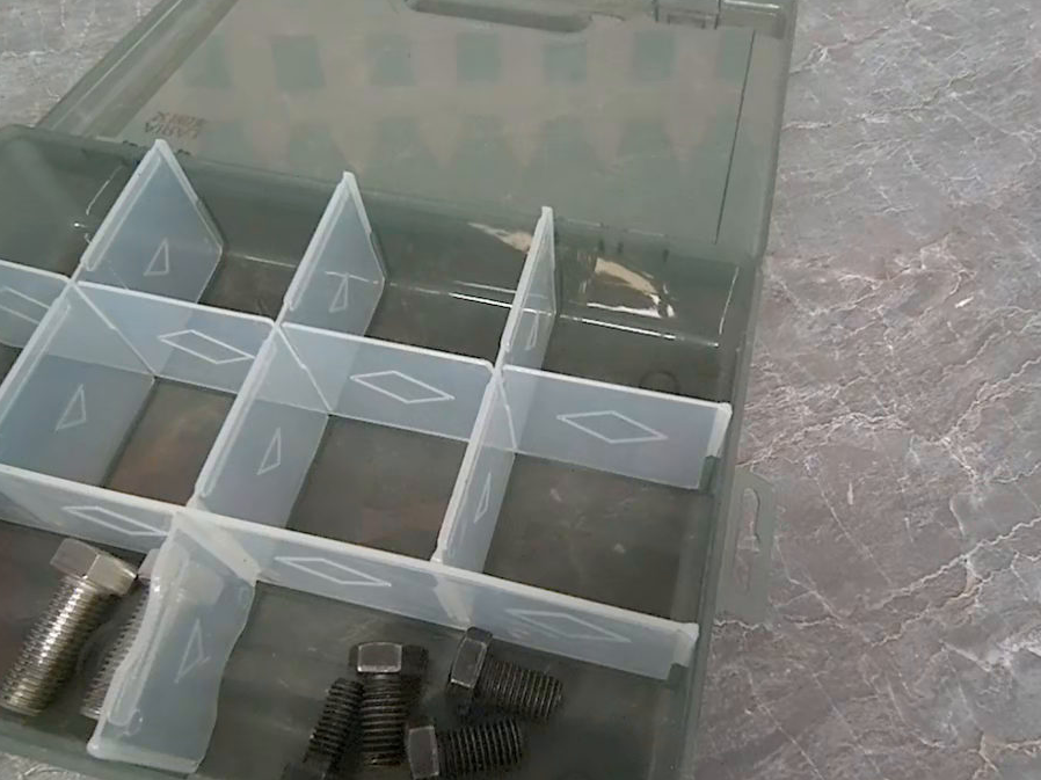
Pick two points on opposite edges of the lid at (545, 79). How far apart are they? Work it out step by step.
True size ~ 30.5 cm
Edges: (155, 9), (779, 122)
Size in the image = sqrt((779 - 155)**2 + (122 - 9)**2) = 634 px
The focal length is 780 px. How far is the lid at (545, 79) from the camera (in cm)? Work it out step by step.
Distance from the camera = focal length * true size / size in the image = 780 * 30.5 / 634 = 37.5 cm
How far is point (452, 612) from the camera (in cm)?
24.0
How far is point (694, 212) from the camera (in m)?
0.338
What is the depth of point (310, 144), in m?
0.360
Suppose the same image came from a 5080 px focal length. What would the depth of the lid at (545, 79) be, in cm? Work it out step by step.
Distance from the camera = focal length * true size / size in the image = 5080 * 30.5 / 634 = 244.4 cm
